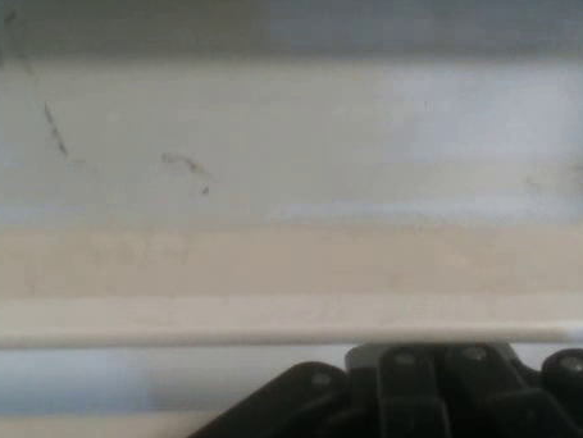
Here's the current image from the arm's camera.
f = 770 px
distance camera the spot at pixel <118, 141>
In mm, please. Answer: I'd say 389 mm.
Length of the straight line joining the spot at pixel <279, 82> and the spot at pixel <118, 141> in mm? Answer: approx 87 mm
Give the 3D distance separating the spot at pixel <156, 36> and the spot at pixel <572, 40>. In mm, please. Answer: Straight line: 214 mm.
